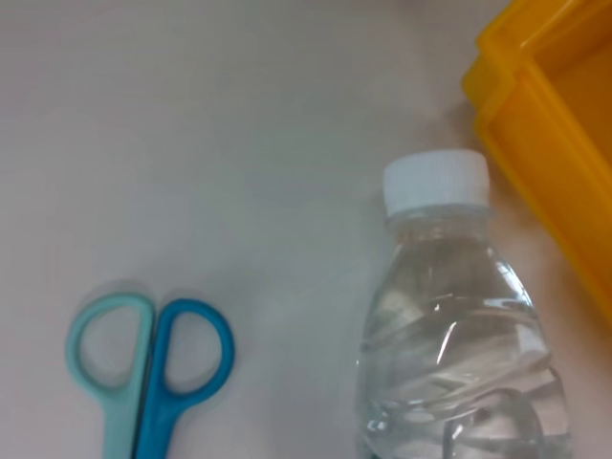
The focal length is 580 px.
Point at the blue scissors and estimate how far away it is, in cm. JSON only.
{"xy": [139, 423], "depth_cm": 18.8}
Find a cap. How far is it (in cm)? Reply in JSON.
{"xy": [441, 177], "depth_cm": 17.9}
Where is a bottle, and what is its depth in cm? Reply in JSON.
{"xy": [460, 382], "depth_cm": 17.5}
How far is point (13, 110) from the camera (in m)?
0.21
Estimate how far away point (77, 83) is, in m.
0.21
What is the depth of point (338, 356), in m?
0.20
